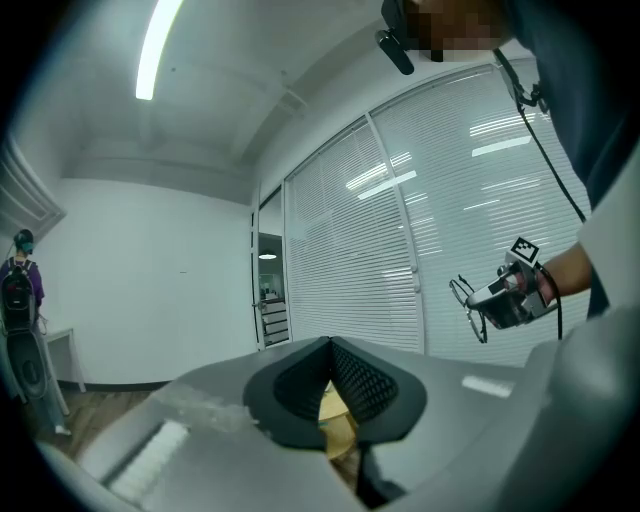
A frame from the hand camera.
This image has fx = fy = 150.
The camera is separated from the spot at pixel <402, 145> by 29 inches.
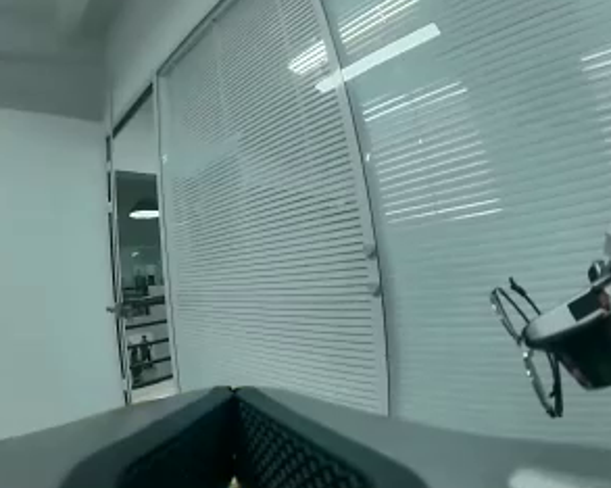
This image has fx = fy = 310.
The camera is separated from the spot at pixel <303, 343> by 41 inches.
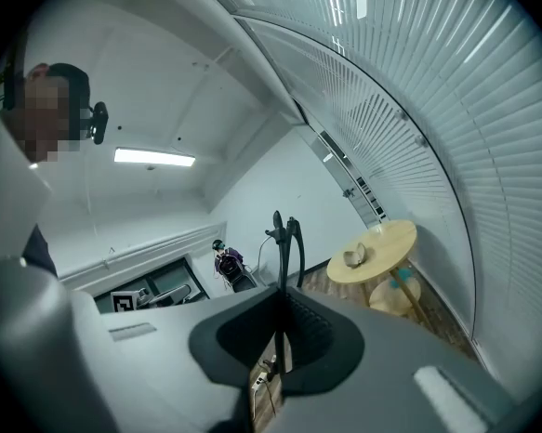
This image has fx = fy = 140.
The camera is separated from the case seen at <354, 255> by 29 inches.
